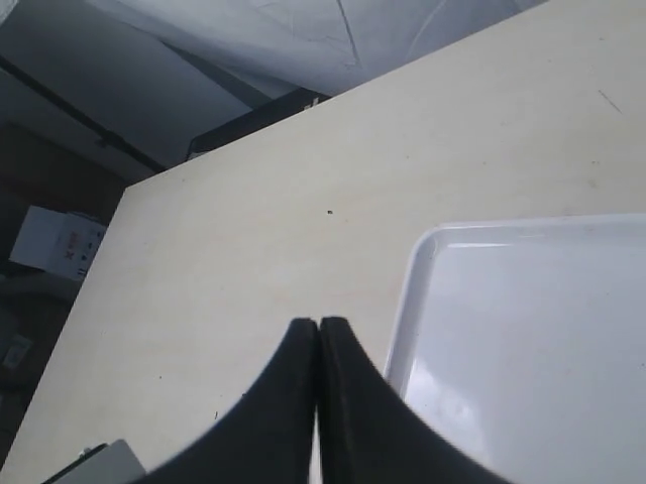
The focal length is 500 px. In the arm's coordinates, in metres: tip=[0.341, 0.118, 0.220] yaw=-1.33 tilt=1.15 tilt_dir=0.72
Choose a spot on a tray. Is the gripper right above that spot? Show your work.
Tray: at (517, 357)
Spot straight below the gripper: (634, 463)
Error right in the image ≈ -0.051 m
Error up in the image ≈ 0.068 m
Image right, in the arm's axes = (cos(yaw), sin(yaw)) = (cos(-1.33), sin(-1.33)) = (0.238, -0.971)
Image up, in the arm's axes = (-sin(yaw), cos(yaw)) = (0.971, 0.238)
Move = error right × image right + error up × image up = -0.051 × (0.238, -0.971) + 0.068 × (0.971, 0.238) = (0.054, 0.066) m
Goal = tip + move = (0.341, 0.118) + (0.054, 0.066) = (0.395, 0.184) m
Distance to move = √(0.054² + 0.066²) = 0.085 m
Lined up (within 0.02 m)? 0.085 ≥ 0.02, so no
